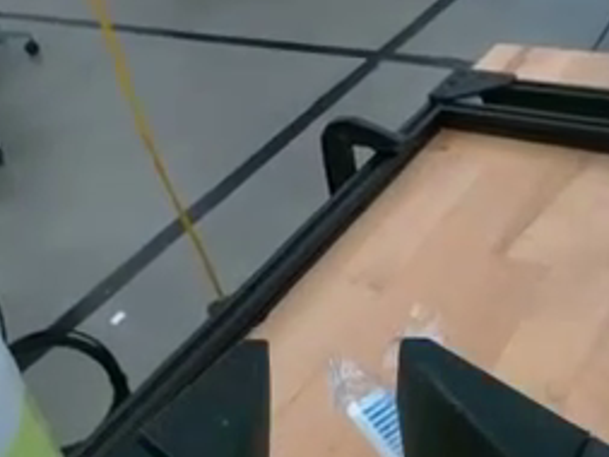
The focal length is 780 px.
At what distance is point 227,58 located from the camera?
10.591 feet

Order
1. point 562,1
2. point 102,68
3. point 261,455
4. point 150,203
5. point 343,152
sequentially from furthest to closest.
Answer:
point 102,68
point 562,1
point 150,203
point 343,152
point 261,455

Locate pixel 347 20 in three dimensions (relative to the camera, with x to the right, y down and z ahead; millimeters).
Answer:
(178, -887, 3339)

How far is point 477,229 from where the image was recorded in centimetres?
59.1

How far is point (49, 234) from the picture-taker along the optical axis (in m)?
2.349

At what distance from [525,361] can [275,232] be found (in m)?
1.699

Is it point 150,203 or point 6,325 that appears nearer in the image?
point 6,325

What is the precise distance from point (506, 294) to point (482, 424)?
1.532 feet

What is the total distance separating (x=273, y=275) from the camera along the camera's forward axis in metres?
0.563

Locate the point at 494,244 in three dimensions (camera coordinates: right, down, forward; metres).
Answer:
(0.136, 0.011, 0.575)

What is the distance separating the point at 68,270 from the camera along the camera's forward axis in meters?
2.188

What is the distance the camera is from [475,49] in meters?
2.903

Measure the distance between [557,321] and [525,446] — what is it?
45.1 centimetres

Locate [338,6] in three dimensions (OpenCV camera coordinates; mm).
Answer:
(143, -992, 3488)

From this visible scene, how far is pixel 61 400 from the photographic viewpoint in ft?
5.636

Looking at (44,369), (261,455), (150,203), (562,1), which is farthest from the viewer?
(562,1)

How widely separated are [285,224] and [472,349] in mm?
1702

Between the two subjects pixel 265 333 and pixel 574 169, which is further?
pixel 574 169

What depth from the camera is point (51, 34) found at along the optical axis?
3879mm

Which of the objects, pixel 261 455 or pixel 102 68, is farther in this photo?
pixel 102 68

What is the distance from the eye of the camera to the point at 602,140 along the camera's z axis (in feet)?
2.113

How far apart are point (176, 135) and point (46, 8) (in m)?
2.015

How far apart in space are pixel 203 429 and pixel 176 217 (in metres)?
2.261
